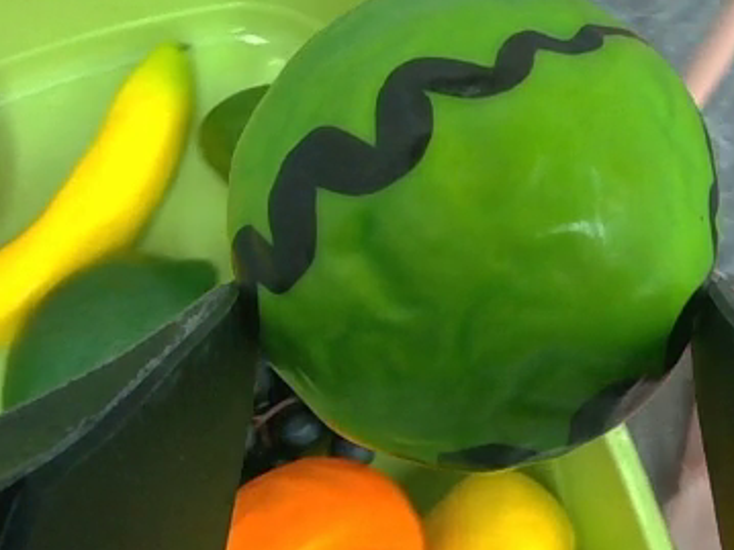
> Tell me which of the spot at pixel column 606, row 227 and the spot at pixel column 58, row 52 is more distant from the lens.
the spot at pixel column 58, row 52
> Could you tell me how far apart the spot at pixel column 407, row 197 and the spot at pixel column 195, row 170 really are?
0.289 m
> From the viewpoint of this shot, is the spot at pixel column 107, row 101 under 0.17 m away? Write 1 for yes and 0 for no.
0
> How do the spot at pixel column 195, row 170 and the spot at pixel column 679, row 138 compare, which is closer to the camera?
the spot at pixel column 679, row 138
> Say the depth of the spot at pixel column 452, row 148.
0.114 m
